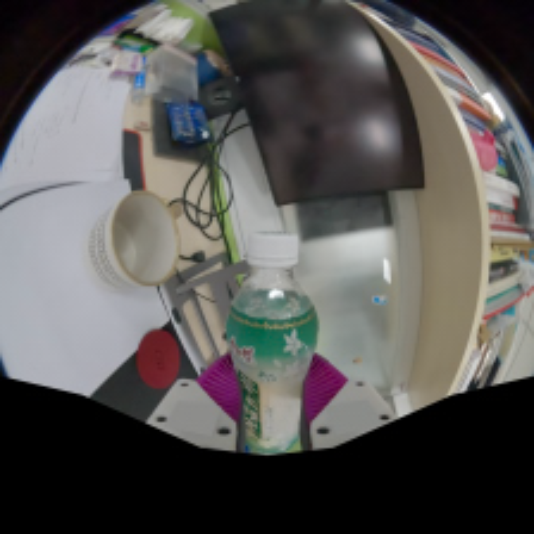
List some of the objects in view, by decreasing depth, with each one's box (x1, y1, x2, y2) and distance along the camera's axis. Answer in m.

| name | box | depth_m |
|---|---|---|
| black cable | [169, 112, 250, 248] | 0.403 |
| red round coaster | [136, 331, 181, 389] | 0.236 |
| white mug | [86, 191, 181, 291] | 0.211 |
| pink object | [198, 353, 241, 422] | 0.103 |
| pink object | [303, 355, 348, 424] | 0.101 |

